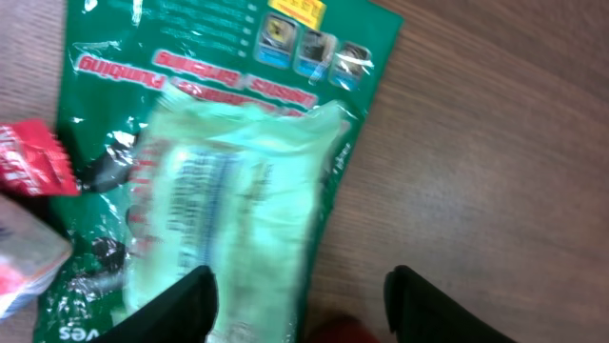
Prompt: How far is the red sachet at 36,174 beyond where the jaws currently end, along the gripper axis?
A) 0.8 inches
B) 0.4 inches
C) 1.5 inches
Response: C

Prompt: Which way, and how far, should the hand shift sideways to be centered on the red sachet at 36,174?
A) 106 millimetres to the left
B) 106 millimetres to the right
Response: A

